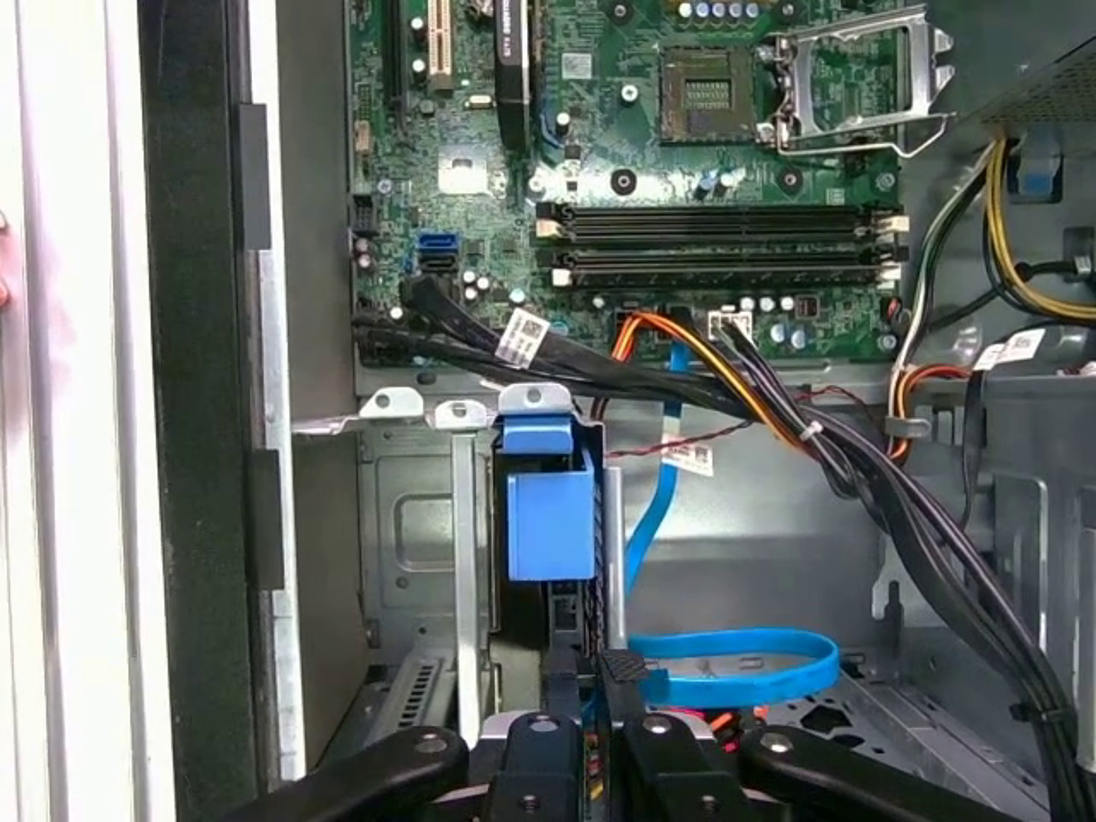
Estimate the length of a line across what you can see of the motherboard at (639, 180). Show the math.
Actual span ~ 24.3 cm
Opposite edges: (351, 180), (898, 180)
Apparent span = 898 - 351 = 547 px
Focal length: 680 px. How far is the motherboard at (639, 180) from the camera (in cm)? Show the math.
Distance from the camera = focal length * actual span / apparent span = 680 * 24.3 / 547 = 30.2 cm
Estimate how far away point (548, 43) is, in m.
0.299
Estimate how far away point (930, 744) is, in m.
0.254
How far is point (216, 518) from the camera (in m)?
0.146
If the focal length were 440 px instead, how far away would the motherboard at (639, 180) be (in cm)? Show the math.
Distance from the camera = focal length * actual span / apparent span = 440 * 24.3 / 547 = 19.5 cm
